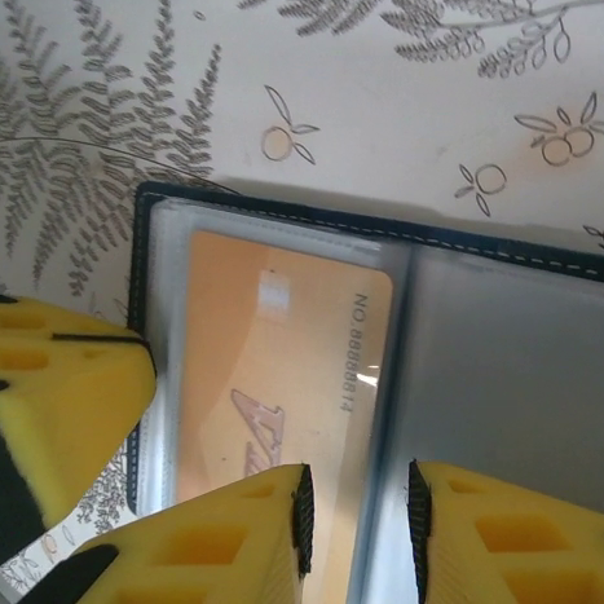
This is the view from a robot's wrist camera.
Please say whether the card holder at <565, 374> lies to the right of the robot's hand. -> yes
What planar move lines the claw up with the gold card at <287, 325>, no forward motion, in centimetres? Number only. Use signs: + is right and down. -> (-1.7, -1.5)
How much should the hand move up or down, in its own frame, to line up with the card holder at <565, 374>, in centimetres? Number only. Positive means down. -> -1.8
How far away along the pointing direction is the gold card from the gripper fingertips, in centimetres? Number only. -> 3.5
